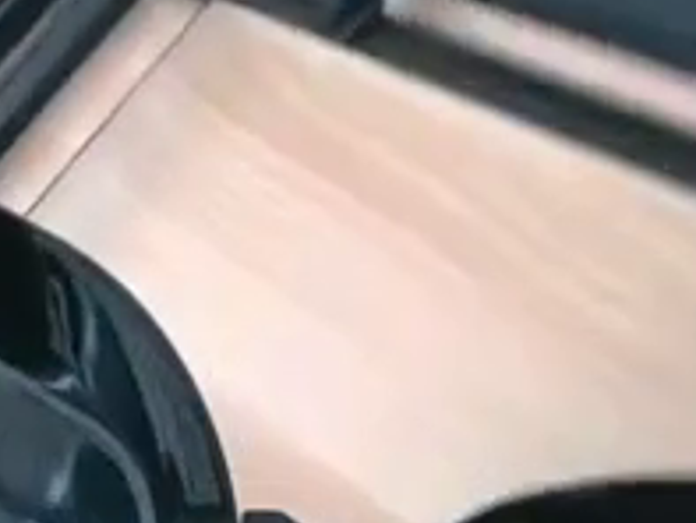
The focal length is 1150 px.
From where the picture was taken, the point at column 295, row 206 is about 29.1 cm away.
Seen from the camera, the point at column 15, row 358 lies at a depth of 12.4 cm.
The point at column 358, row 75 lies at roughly 30.7 cm from the camera.
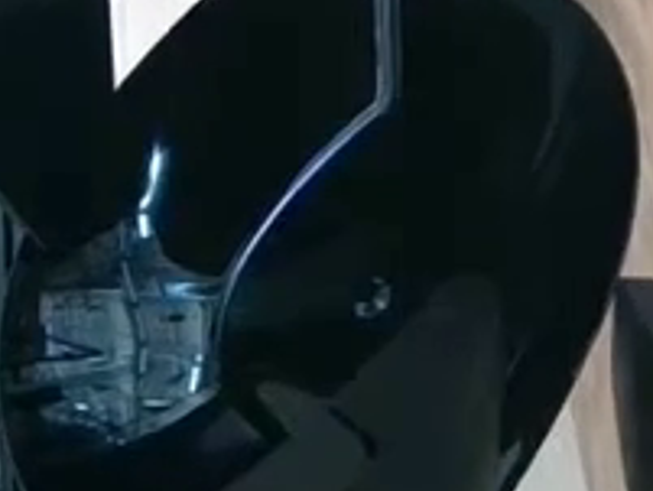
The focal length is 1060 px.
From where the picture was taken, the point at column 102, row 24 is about 14.6 cm away.
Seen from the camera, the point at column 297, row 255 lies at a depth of 15.3 cm.
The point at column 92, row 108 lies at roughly 15.0 cm from the camera.
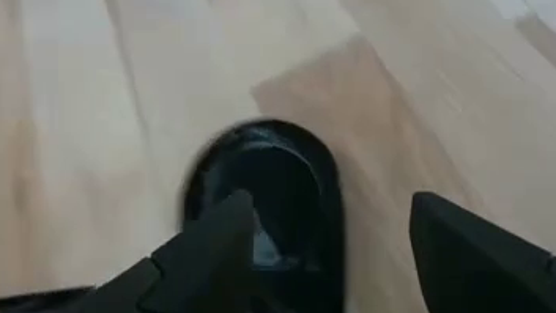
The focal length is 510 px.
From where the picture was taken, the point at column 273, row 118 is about 17.9 cm away.
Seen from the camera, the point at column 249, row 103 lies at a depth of 18.7 cm.
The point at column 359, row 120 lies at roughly 17.0 cm from the camera.
